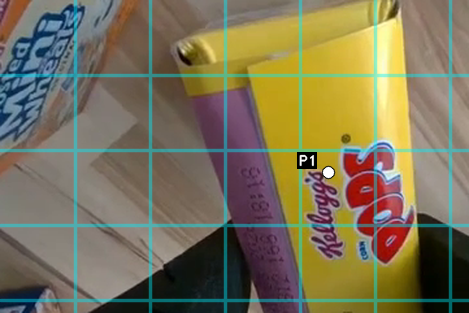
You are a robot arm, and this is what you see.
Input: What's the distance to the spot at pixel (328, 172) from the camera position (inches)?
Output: Approximately 3.0 inches
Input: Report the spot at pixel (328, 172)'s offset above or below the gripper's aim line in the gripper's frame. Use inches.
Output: 1.0 inches up
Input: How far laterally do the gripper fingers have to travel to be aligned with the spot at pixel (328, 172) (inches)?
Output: 0.2 inches to the left
